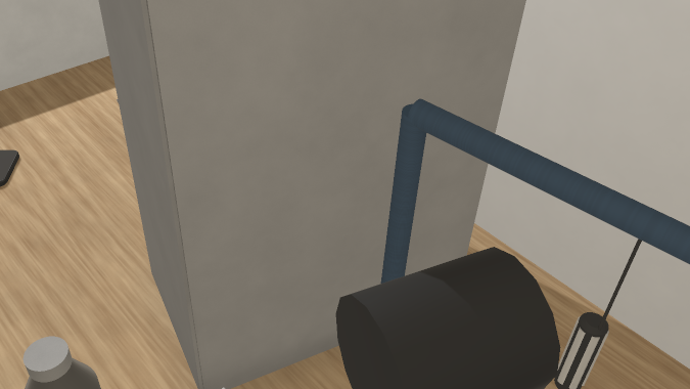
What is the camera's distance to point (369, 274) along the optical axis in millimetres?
642

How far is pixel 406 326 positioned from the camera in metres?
0.223

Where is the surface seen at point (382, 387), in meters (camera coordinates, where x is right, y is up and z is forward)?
(0.013, -0.066, 0.233)

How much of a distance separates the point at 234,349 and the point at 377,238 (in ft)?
0.538

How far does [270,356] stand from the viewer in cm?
64.7

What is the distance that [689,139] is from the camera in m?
0.884

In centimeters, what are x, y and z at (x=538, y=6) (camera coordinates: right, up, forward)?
(28.0, 27.2, 97.0)

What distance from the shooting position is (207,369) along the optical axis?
0.612 meters

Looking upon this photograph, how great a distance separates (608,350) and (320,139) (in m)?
0.407

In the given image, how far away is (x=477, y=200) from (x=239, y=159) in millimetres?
267

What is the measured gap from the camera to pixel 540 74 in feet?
3.335

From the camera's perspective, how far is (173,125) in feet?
1.439

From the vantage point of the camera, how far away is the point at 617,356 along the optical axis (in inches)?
27.46

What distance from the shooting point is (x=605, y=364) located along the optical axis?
0.689 metres

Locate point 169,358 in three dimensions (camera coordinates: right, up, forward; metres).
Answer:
(-0.173, -0.162, 0.670)

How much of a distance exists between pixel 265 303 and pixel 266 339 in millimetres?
50
